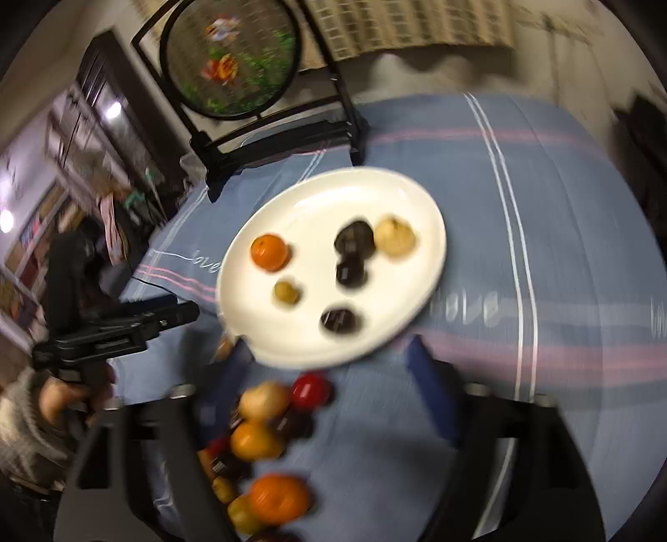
Question: When packing a bag, which of the orange seen at x=269, y=251 or the white plate seen at x=311, y=211 is the less bulky item to fit in?
Answer: the orange

Question: If a gripper is opened to exactly fit the orange seen at x=269, y=251 and then used on the white plate seen at x=311, y=211, would the opening be too wide or too narrow?
Answer: too narrow

